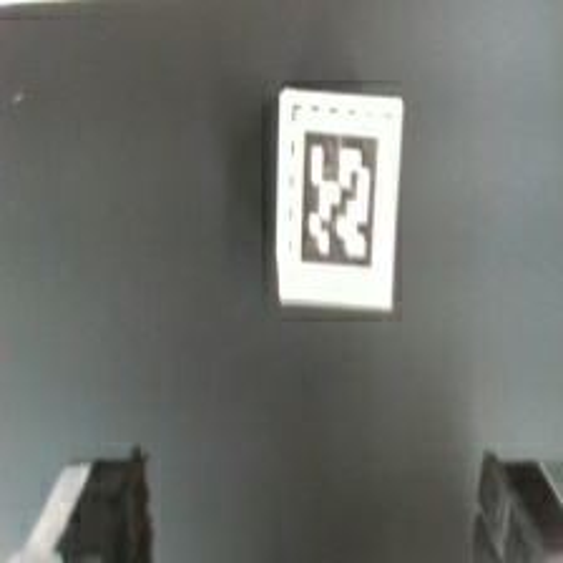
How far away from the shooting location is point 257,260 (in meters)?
0.14

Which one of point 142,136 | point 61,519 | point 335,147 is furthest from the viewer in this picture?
point 142,136

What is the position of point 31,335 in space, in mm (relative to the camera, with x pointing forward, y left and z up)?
(136, 87, -11)

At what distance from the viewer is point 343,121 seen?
4.03 inches

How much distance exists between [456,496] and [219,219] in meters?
0.11

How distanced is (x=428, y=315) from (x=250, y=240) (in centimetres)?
6.5

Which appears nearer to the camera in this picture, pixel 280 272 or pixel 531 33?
pixel 280 272

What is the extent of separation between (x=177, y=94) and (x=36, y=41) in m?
0.04

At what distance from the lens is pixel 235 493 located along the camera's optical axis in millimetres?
148

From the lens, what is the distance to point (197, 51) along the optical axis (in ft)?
0.42

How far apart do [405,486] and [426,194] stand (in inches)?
2.44

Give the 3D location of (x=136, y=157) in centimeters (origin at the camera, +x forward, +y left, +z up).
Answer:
(13.0, 4.9, 2.2)

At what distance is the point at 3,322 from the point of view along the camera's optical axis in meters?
0.14

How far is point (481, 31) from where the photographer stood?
0.429 feet

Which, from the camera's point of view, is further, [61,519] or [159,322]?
[159,322]

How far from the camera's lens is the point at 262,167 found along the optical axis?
13.3cm

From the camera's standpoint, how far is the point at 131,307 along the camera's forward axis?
137 mm

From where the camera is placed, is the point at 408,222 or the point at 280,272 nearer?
the point at 280,272

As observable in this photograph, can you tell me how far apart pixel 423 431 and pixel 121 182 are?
11.8 cm

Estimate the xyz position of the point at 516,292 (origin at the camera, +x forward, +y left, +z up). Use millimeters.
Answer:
(143, -83, -3)

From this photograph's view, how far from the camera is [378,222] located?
0.11 metres

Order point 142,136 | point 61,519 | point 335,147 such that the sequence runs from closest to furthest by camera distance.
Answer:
point 61,519 < point 335,147 < point 142,136

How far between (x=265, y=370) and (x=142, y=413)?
0.146 feet
